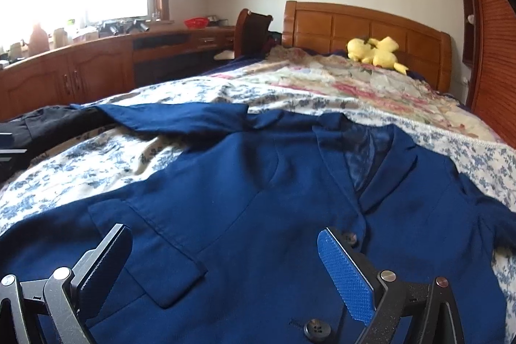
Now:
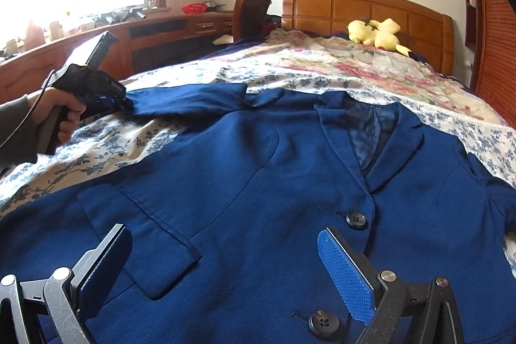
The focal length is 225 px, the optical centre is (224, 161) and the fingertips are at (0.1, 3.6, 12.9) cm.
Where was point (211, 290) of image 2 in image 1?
[217, 301]
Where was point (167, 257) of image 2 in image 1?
[175, 271]
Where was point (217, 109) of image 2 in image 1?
[220, 130]
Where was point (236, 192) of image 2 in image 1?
[238, 212]
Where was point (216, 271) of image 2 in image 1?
[221, 285]
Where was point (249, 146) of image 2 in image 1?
[250, 168]
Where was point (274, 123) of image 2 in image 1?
[274, 145]
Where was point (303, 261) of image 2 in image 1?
[299, 276]
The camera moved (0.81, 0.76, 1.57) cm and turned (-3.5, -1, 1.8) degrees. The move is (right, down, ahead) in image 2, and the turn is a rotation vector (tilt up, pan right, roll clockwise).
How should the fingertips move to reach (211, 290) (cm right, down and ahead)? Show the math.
Match in image 1: (217, 301)
Lens distortion: significant, but it mostly cancels in the depth
Without the rotation = (217, 301) rotated by (3.5, 1, -1.8) degrees = (225, 283)
Disparity in x = 225 - 211 = 14 px
Pixels from centre = 225 - 224 = 1 px
Depth = (focal length * move right - pixels from centre * move ahead) / disparity = (225 * 0.81 - 1 * 1.57) / 14 = (182.25 - 1.57) / 14 = 180.68 / 14 = 12.9 cm
Right of the camera ~ -0.9 cm
Down from the camera ~ 8.4 cm
Offset = (right, down, depth) - fingertips = (-0.9, 8.4, 12.9) - (0.1, 3.6, 12.9) = (-1.0, 4.8, 0.0) cm
Is that point where the fingertips would close? no
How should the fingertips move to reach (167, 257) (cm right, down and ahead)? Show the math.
Match in image 1: (175, 271)
Lens distortion: significant, but it mostly cancels in the depth
Without the rotation = (175, 271) rotated by (3.5, 1, -1.8) degrees = (184, 255)
Disparity in x = 184 - 167 = 17 px
Pixels from centre = 184 - 224 = -40 px
Depth = (focal length * move right - pixels from centre * move ahead) / disparity = (225 * 0.81 - (-40) * 1.57) / 17 = (182.25 - (-62.8)) / 17 = 245.05 / 17 = 14.4 cm
Right of the camera ~ -4.0 cm
Down from the camera ~ 6.7 cm
Offset = (right, down, depth) - fingertips = (-4.0, 6.7, 14.4) - (0.1, 3.6, 12.9) = (-4.1, 3.1, 1.5) cm
Is that point where the fingertips would close? no
